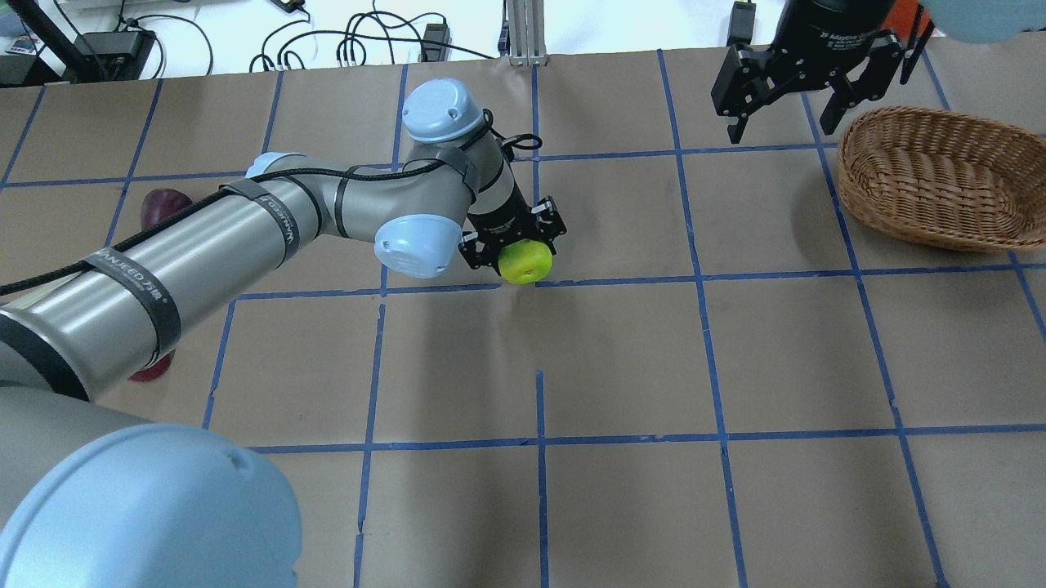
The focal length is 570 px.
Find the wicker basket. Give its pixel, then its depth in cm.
(951, 180), 89.9 cm
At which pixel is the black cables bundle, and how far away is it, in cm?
(350, 41), 118.5 cm
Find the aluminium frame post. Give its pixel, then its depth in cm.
(526, 17), 96.7 cm
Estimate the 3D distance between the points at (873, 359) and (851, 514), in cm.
21.9
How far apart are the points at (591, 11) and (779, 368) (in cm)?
85.8
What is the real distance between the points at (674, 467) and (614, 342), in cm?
19.0
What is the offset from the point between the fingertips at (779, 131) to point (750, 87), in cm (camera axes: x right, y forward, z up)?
-4.6, -4.4, 2.7
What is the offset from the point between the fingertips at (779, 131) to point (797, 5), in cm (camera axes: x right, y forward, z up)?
-4.9, -14.3, 5.3
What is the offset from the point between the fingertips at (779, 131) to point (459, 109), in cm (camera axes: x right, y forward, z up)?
-31.7, -0.9, 1.9
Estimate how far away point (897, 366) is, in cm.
80.2
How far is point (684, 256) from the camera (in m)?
0.890
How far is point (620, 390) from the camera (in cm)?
80.7
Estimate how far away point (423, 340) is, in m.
0.859
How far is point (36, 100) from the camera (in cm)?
110.4
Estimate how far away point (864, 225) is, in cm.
88.5
